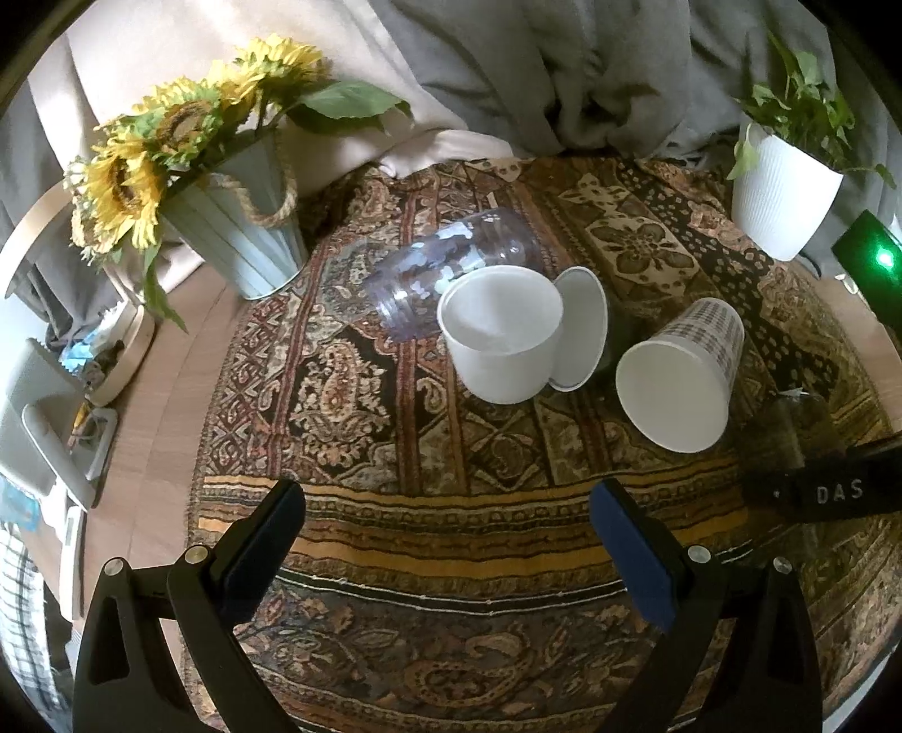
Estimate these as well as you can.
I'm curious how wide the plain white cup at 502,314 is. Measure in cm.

6.4 centimetres

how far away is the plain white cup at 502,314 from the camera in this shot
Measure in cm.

18.2 centimetres

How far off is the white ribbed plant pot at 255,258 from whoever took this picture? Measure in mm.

300 millimetres

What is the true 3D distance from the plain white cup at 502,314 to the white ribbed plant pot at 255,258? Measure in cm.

27.1 centimetres

